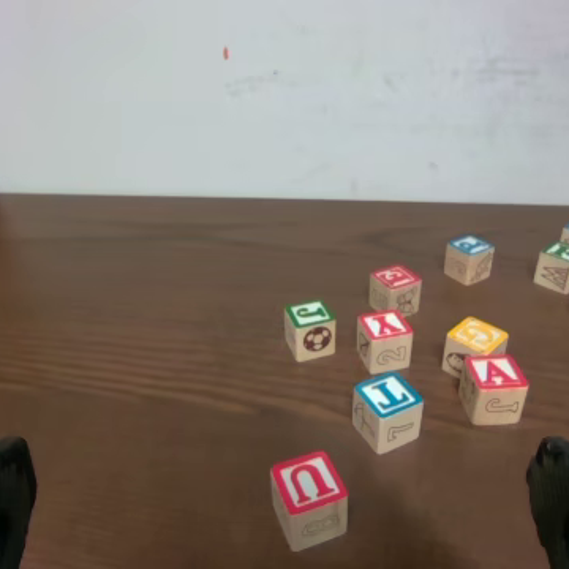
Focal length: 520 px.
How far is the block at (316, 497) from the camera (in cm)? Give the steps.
Real size ≈ 3.6 cm
Edge pixels: (275, 511), (345, 488)
Size in the image = √((345 − 275)² + (511 − 488)²) = 74 px
Distance from the camera = focal length × real size / size in the image = 520 × 3.6 / 74 = 25.3 cm
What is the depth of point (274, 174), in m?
0.619
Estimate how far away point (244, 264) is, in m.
0.500
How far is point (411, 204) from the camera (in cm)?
59.6
